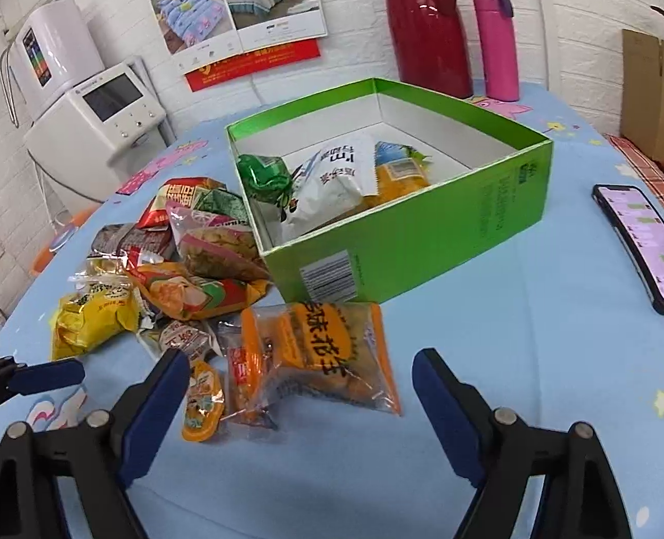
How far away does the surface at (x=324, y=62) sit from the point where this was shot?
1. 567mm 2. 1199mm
1. 567mm
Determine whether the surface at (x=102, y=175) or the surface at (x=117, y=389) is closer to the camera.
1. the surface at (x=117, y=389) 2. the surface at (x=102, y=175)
1. the surface at (x=117, y=389)
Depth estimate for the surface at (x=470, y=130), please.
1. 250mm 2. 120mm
1. 250mm
